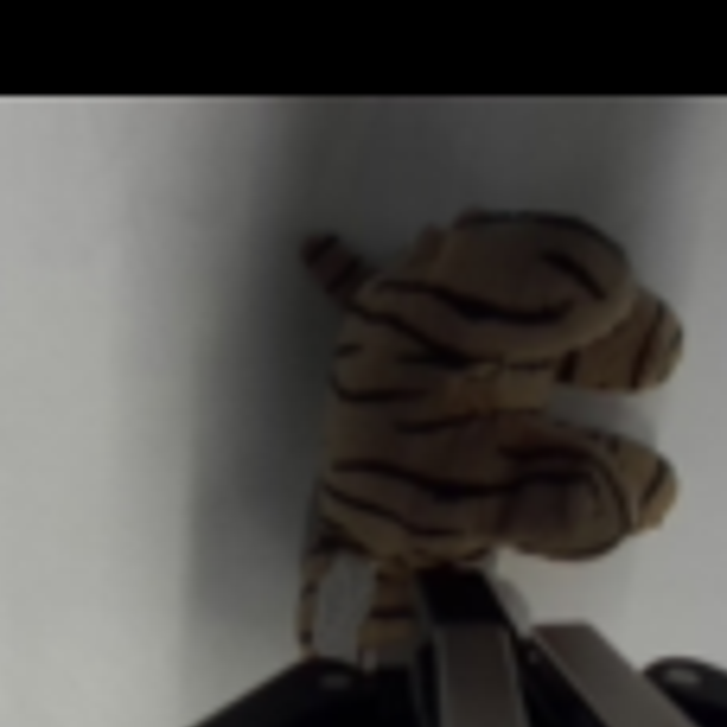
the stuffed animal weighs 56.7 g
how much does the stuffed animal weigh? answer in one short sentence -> it weighs 56.7 g.
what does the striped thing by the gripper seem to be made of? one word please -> fabric
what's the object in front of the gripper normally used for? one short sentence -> it's normally used as a toy to play with or cuddle.
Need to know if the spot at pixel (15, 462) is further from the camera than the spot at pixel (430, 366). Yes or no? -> Yes.
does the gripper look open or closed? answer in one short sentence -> it looks mostly closed, with its fingers close together.
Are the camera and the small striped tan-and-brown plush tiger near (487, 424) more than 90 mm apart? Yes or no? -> Yes.
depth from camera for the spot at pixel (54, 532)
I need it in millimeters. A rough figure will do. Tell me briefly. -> 224 mm or so.
